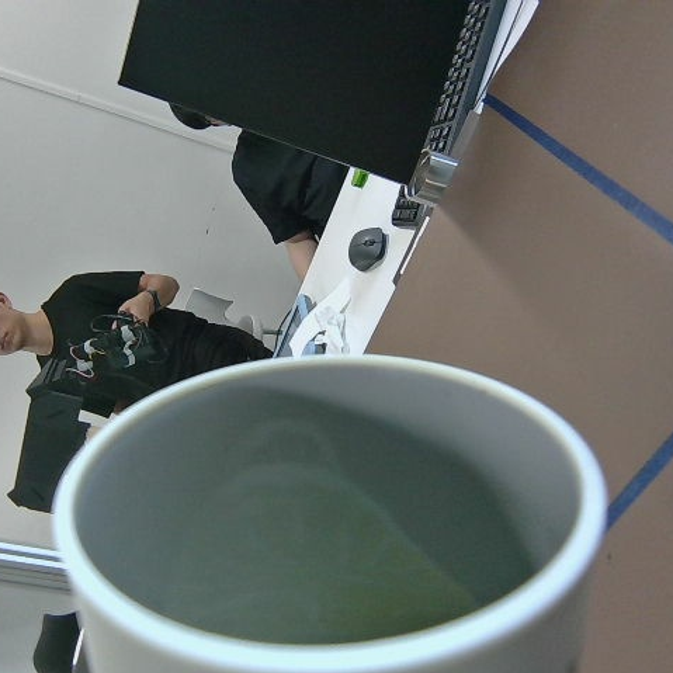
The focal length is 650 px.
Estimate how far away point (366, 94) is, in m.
0.674
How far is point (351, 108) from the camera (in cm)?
67.3
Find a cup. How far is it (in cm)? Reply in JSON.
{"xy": [318, 513], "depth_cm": 14.2}
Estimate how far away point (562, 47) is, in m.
0.545
